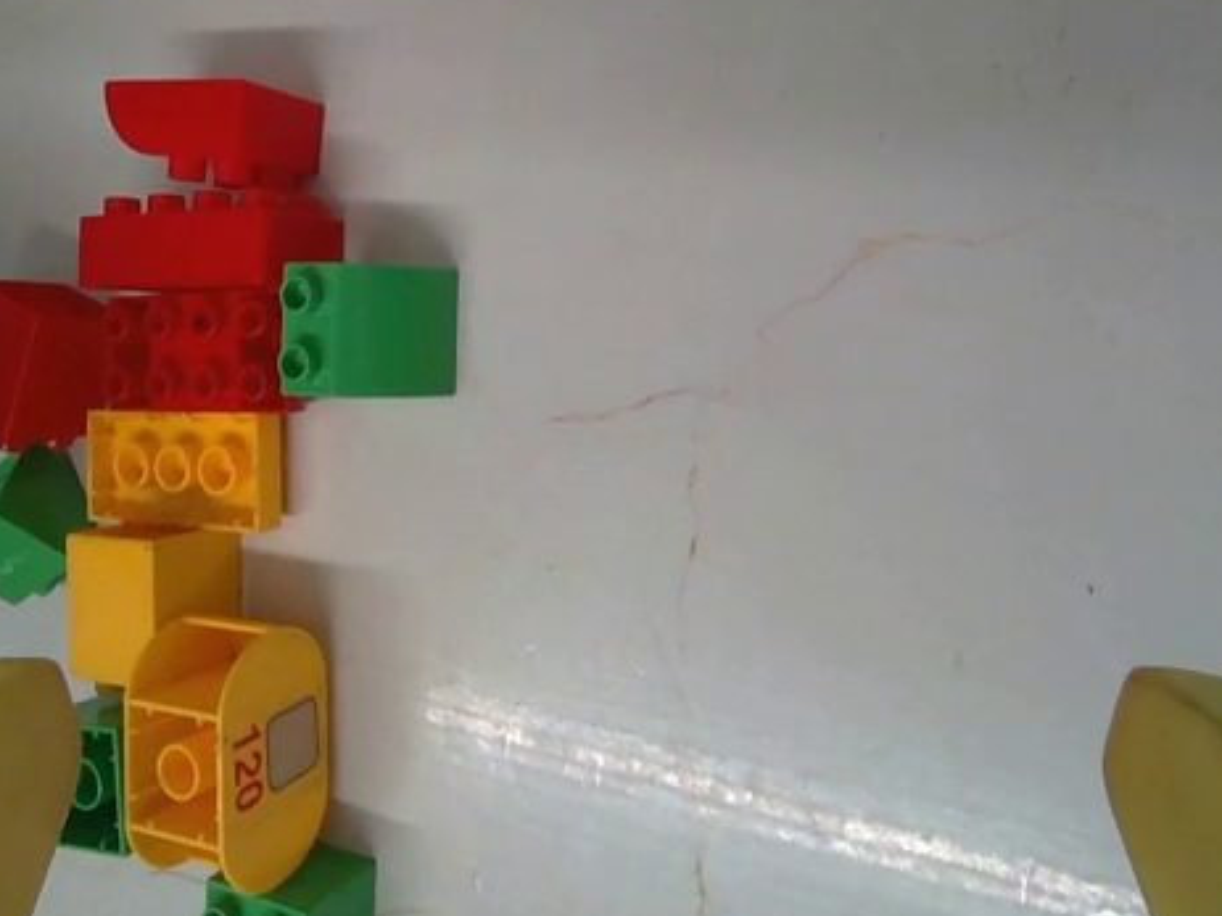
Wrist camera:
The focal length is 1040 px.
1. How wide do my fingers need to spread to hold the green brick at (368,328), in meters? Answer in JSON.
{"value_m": 0.040}
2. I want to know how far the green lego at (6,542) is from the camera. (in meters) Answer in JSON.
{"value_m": 0.293}
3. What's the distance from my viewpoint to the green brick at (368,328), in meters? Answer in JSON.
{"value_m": 0.240}
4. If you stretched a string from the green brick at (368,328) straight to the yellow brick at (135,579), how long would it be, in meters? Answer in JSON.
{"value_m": 0.094}
